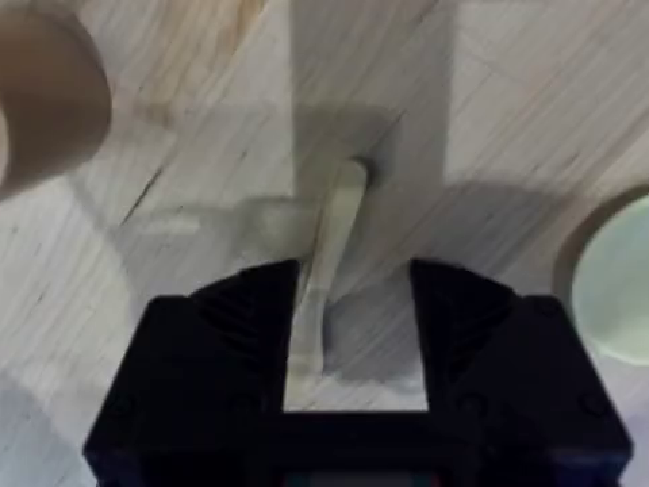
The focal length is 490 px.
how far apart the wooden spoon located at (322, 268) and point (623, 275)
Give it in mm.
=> The distance is about 123 mm.
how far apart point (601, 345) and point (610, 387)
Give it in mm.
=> The distance is about 36 mm.
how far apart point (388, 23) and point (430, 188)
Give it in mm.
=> The distance is about 62 mm.
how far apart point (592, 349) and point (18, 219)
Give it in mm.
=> The distance is about 252 mm.
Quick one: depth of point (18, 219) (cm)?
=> It's 21 cm away.
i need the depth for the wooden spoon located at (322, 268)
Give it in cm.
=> Roughly 20 cm.
